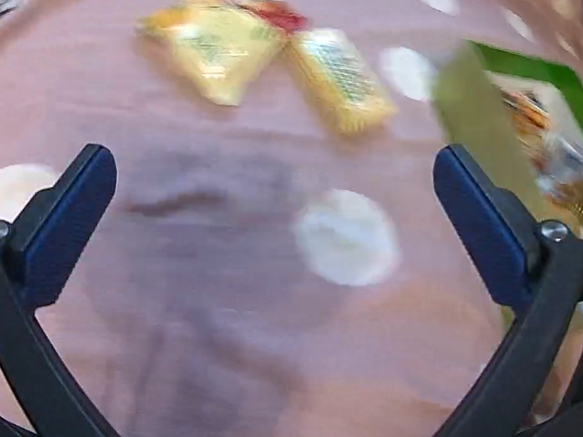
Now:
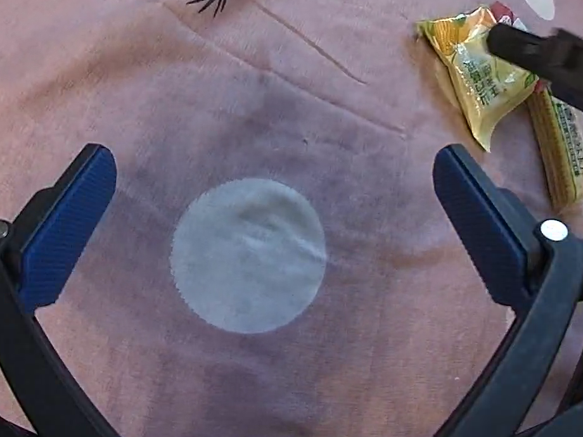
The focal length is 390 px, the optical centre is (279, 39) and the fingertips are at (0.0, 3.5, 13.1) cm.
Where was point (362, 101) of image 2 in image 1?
[93, 94]
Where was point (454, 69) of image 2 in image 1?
[178, 47]
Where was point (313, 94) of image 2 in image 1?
[50, 100]
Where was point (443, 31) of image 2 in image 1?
[163, 20]
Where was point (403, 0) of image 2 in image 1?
[134, 7]
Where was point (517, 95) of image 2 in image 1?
[262, 49]
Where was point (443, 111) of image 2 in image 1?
[176, 83]
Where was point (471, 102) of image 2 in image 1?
[199, 69]
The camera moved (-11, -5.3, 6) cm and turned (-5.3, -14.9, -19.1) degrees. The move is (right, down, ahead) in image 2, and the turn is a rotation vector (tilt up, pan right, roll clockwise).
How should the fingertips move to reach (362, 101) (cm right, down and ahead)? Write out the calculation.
Same point in image 1: (93, 94)
Lens distortion: too large to triangulate
Depth by eye ≈ 21.3 cm
Right of the camera ≈ 4.7 cm
Down from the camera ≈ 3.5 cm
Offset = (right, down, depth) - fingertips = (4.7, 3.5, 21.3) - (0.0, 3.5, 13.1) = (4.7, 0.0, 8.2) cm
Is that point where the fingertips would close? no
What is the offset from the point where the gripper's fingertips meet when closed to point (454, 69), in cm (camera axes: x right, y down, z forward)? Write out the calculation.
Same point in image 1: (178, 47)
Lens distortion: too large to triangulate
Depth by eye ≈ 23.8 cm
Right of the camera ≈ 11.5 cm
Down from the camera ≈ 2.0 cm
Offset = (right, down, depth) - fingertips = (11.5, 2.0, 23.8) - (0.0, 3.5, 13.1) = (11.5, -1.5, 10.7) cm
Is that point where the fingertips would close? no
